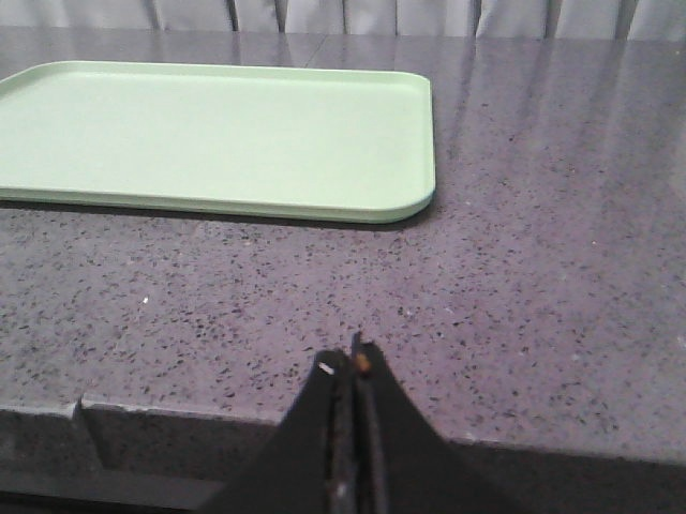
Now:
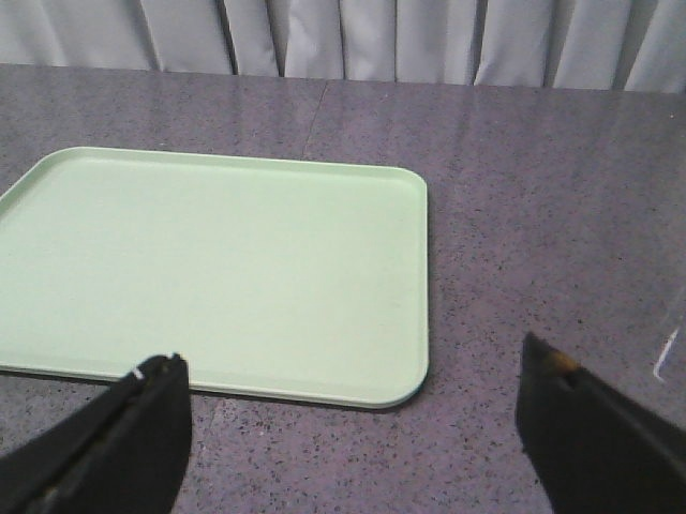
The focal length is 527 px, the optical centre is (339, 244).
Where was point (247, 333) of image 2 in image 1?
[235, 178]
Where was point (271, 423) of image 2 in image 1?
[259, 237]
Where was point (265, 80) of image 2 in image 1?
[265, 35]
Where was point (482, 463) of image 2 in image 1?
[500, 264]
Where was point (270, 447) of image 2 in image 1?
[257, 253]
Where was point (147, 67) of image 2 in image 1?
[148, 26]
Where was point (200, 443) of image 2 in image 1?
[177, 251]
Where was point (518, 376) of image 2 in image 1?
[535, 206]
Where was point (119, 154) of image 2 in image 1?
[112, 69]
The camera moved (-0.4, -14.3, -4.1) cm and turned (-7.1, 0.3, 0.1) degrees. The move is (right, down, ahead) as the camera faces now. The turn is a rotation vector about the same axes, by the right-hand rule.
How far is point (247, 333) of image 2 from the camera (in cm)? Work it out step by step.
In image 1: (235, 178)
Lens distortion: small
With the camera's turn undone = (235, 178) rotated by (7.1, -0.3, -0.1) degrees = (229, 110)
Shift in y = 110 − 333 = -223 px
Pixels from centre = 110 − 244 = -134 px
Depth = (focal length × move down − pixels from centre × move ahead) ÷ shift = (527 × (-14.3) − (-134) × (-4.1)) ÷ (-223) = (-7536.1 − 549.4) ÷ (-223) = -8085.5 ÷ (-223) = 36.3 cm
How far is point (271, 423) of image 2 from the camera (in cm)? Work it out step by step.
In image 1: (259, 237)
Lens distortion: small
With the camera's turn undone = (259, 237) rotated by (7.1, -0.3, -0.1) degrees = (255, 171)
Shift in y = 171 − 423 = -252 px
Pixels from centre = 171 − 244 = -73 px
Depth = (focal length × move down − pixels from centre × move ahead) ÷ shift = (527 × (-14.3) − (-73) × (-4.1)) ÷ (-252) = (-7536.1 − 299.3) ÷ (-252) = -7835.4 ÷ (-252) = 31.1 cm
